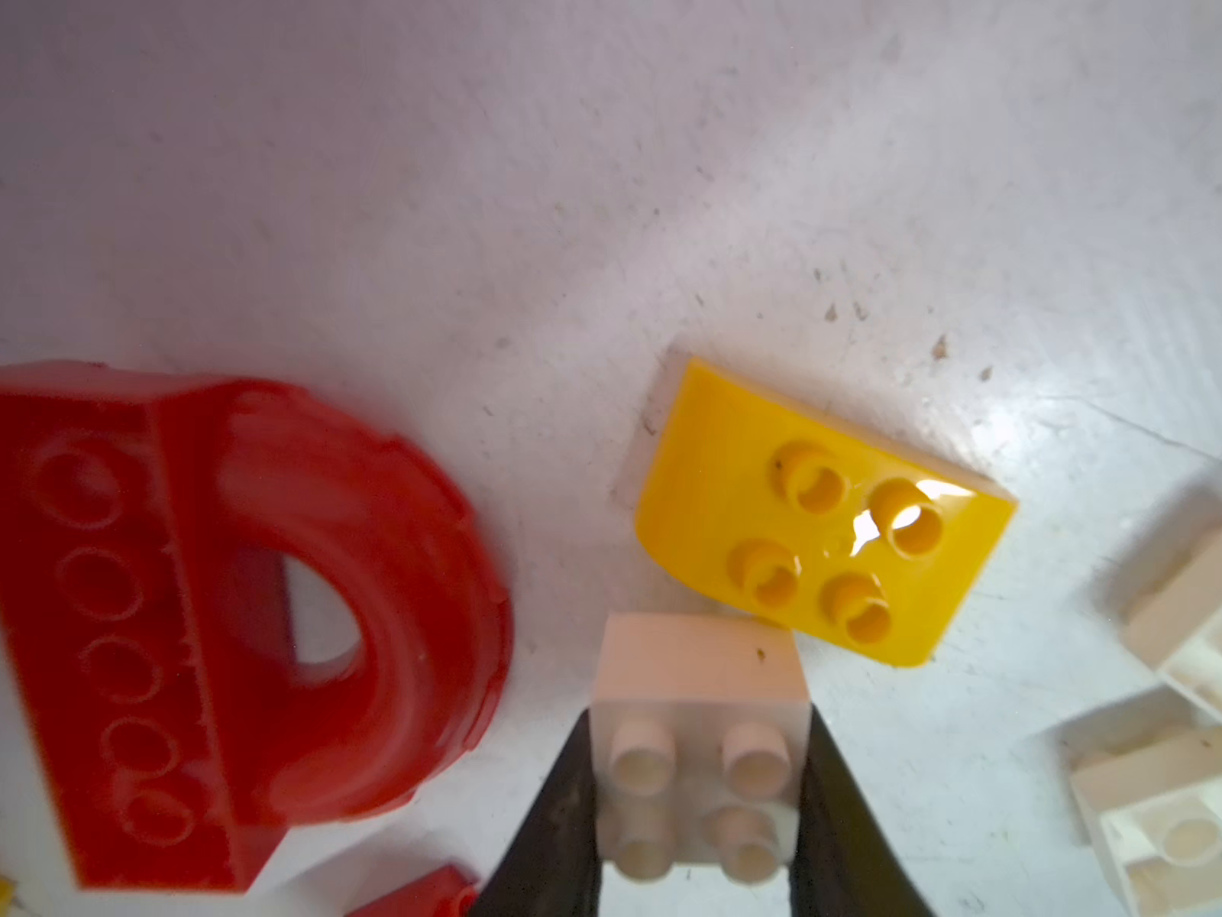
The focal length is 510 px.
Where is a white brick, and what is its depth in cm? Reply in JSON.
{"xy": [698, 762], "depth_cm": 7.8}
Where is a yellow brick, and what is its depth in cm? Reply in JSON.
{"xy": [809, 517], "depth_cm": 7.8}
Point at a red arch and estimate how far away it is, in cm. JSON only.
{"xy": [144, 636], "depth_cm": 8.8}
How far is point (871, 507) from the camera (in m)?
0.079
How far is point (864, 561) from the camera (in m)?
0.081
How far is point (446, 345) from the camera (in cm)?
9.3
